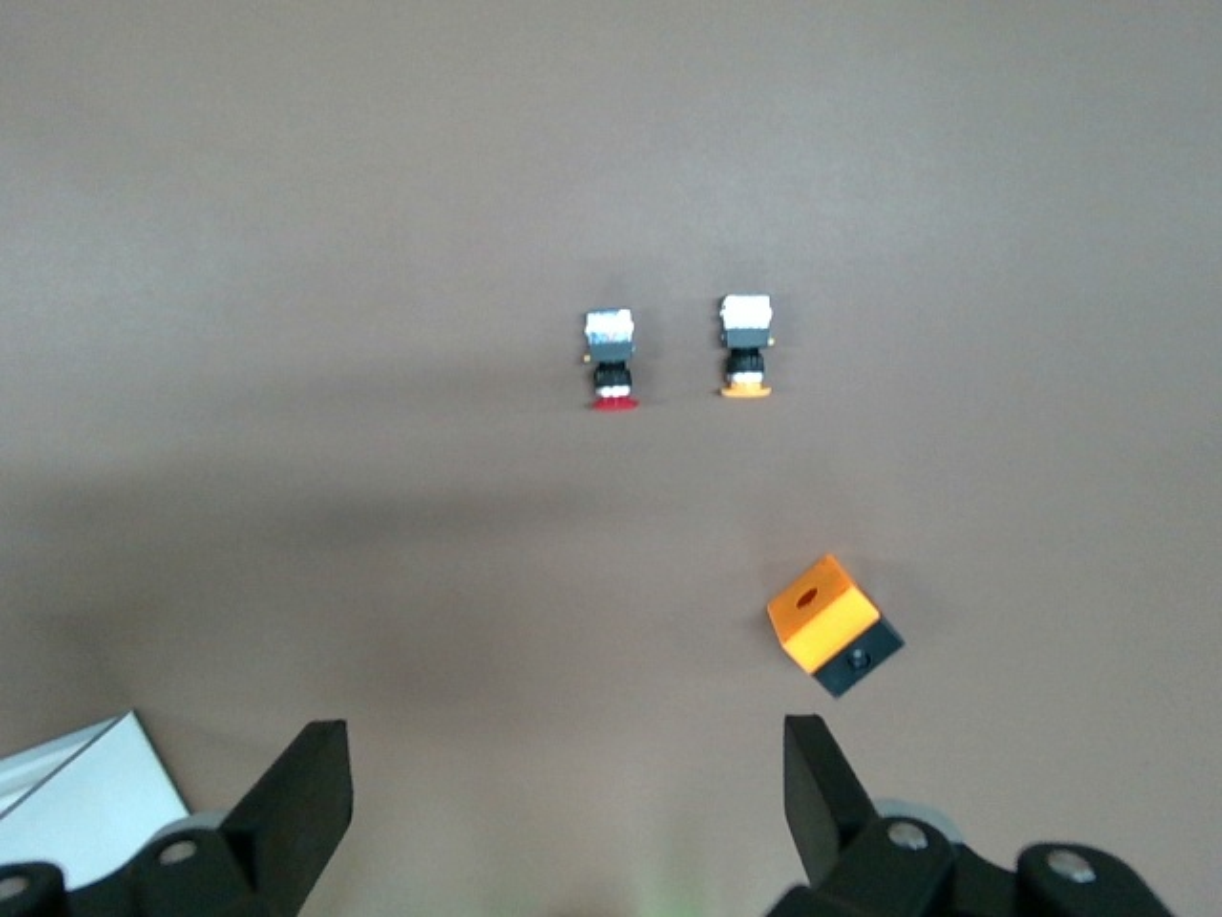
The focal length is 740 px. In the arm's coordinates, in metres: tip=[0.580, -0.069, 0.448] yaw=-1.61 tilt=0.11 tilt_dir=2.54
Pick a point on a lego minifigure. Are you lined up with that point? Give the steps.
Lego minifigure: at (611, 358)
Spot straight below the gripper: (628, 419)
Gap right in the image ≈ -0.012 m
Gap up in the image ≈ 0.052 m
Image right, in the arm's axes = (cos(yaw), sin(yaw)) = (cos(-1.61), sin(-1.61)) = (-0.039, -0.999)
Image up, in the arm's axes = (-sin(yaw), cos(yaw)) = (0.999, -0.039)
Move = gap right * image right + gap up * image up = -0.012 * (-0.039, -0.999) + 0.052 * (0.999, -0.039) = (0.052, 0.010) m
New position = tip + move = (0.580, -0.069) + (0.052, 0.010) = (0.632, -0.059) m
Length of the move = sqrt(0.052^2 + 0.010^2) = 0.053 m
Lined up (within 0.02 m)? 0.053 >= 0.02, so no
